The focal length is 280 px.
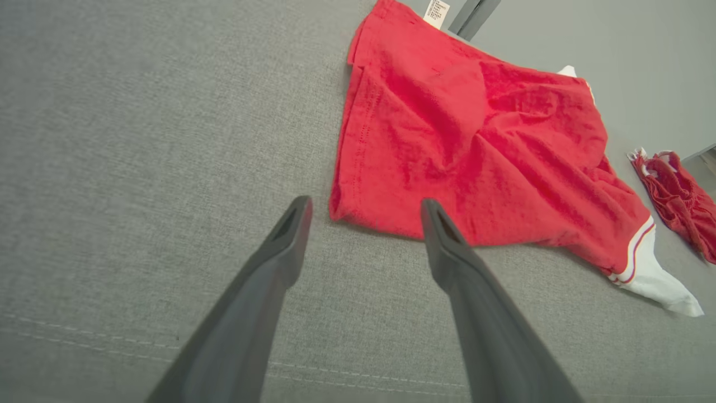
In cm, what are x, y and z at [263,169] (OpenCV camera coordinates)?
(-5.9, -1.4, 16.9)

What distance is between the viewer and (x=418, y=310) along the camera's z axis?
0.578 ft

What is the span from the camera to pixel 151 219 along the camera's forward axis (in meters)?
0.138

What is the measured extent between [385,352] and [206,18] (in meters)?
0.272

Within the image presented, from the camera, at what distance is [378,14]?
1.015 ft

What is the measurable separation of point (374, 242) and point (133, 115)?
0.534 feet

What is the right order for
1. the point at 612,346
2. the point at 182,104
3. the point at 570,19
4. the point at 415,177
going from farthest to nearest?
the point at 570,19 → the point at 612,346 → the point at 415,177 → the point at 182,104

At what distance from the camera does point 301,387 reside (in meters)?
0.144

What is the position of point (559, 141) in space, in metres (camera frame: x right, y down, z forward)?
(0.208, -0.051, 0.276)

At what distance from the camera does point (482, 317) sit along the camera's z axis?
0.062 m

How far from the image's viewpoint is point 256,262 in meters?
0.074

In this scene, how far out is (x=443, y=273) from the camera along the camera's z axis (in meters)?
0.080

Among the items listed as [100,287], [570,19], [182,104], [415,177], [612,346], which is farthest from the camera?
[570,19]

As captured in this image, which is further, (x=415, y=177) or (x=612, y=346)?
(x=612, y=346)

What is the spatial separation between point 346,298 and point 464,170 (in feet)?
0.438

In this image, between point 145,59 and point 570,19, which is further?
point 570,19

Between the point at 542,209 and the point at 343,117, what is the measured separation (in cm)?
17.3

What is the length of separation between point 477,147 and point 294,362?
0.195 meters

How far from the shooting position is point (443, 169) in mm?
211

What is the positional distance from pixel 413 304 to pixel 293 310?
7.7cm

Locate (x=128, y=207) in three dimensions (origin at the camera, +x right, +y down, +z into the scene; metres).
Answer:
(-0.117, 0.008, 0.136)

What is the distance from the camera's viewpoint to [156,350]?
12.3 centimetres
